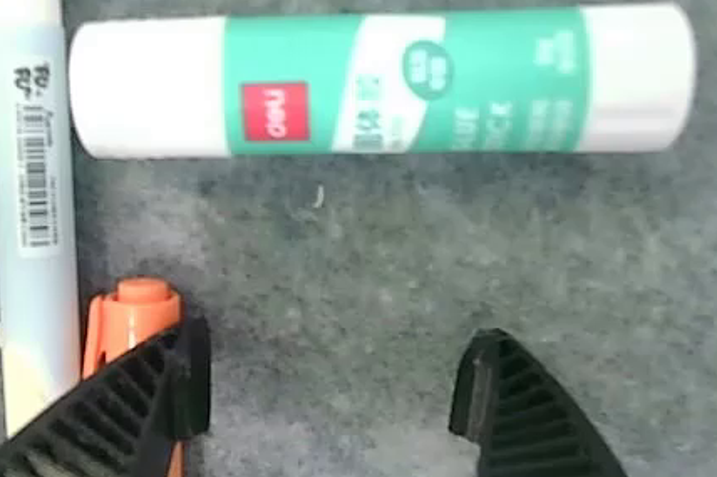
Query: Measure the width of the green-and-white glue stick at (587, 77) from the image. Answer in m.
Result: ~0.018 metres.
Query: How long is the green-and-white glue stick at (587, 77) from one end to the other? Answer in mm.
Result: ~82 millimetres.
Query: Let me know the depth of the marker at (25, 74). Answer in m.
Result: ~0.114 metres.
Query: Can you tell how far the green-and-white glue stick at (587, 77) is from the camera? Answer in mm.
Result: ~97 millimetres.
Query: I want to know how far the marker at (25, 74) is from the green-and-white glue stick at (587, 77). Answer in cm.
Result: ~7.9 centimetres.
